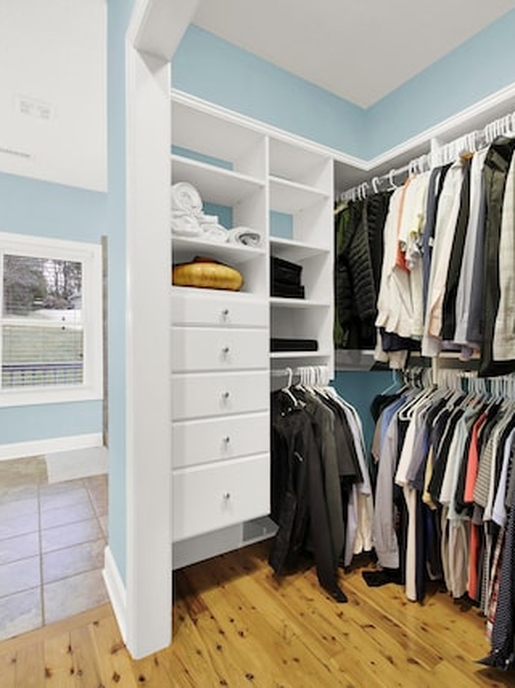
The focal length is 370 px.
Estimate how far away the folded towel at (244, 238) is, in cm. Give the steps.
Opposite edges: (227, 233), (262, 239)
True size ~ 16.8 cm
Apparent size = sqrt((262 - 227)**2 + (239 - 233)**2) = 36 px
Distance = focal length * true size / apparent size = 370 * 16.8 / 36 = 172.7 cm
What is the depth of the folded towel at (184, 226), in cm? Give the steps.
Opposite edges: (170, 225), (200, 225)
True size ~ 12.9 cm
Apparent size = 200 - 170 = 30 px
Distance = focal length * true size / apparent size = 370 * 12.9 / 30 = 159.1 cm
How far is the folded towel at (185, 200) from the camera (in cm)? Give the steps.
Opposite edges: (187, 182), (187, 214)
True size ~ 14.1 cm
Apparent size = 214 - 182 = 32 px
Distance = focal length * true size / apparent size = 370 * 14.1 / 32 = 163.0 cm
